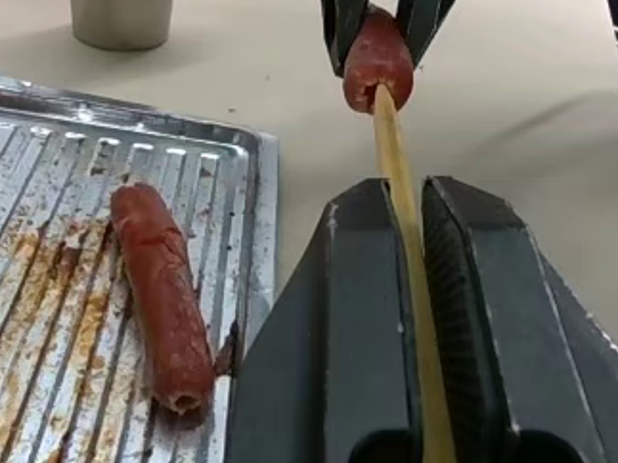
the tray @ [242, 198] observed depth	28 cm
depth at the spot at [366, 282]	7 cm
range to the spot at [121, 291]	24 cm
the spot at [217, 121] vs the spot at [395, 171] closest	The spot at [395, 171]
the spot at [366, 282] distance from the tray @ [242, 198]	21 cm
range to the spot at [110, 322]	23 cm
